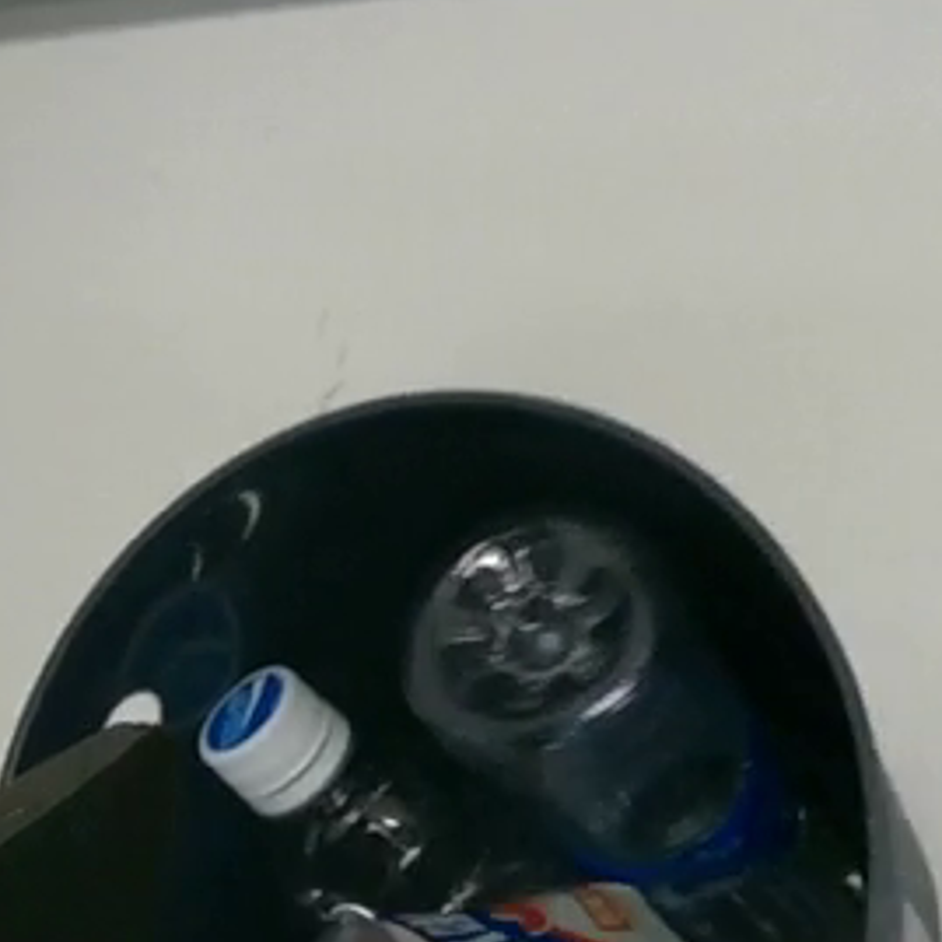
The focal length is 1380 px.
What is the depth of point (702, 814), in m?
0.372
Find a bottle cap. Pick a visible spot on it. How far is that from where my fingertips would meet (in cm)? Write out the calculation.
Where the fingertips would meet: pixel (573, 756), depth ≈ 14.9 cm
Bottle cap: pixel (274, 740), depth ≈ 33.0 cm
Forward = object depth − fingertip depth = 33.0 − 14.9 = 18.1 cm
Right of the fingertips ≈ -7.5 cm
Down from the fingertips ≈ 2.3 cm
Distance = √(forward² + right² + down²) = √(18.1² + (-7.5)² + 2.3²) = 19.7 cm
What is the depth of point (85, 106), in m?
0.736
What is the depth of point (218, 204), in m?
0.679
